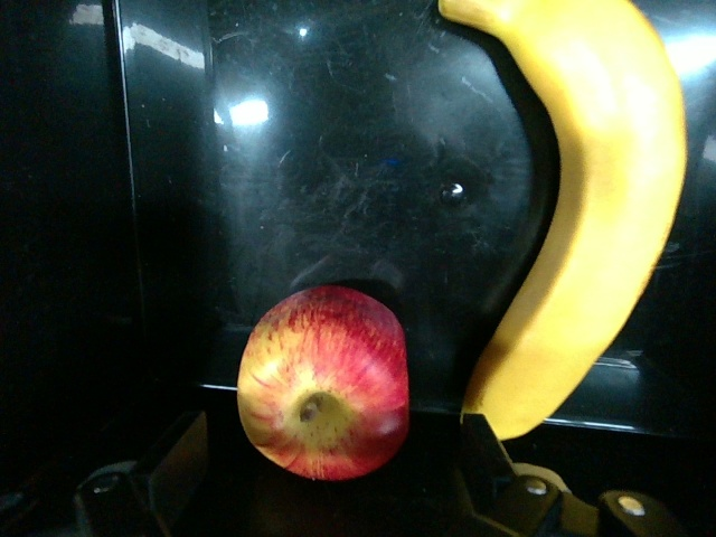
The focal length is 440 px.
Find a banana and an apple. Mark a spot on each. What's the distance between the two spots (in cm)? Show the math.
Banana: at (590, 56), depth ≈ 14.1 cm
Apple: at (321, 385), depth ≈ 14.7 cm
Difference across the image ≈ 14.1 cm
Depth difference = 14.7 - 14.1 = 0.6 cm
Distance = √(difference across the image² + depth difference²) = √(14.1² + 0.6²) = 14.1 cm
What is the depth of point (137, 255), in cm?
21.1
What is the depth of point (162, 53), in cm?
18.5
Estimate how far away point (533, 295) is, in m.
0.170
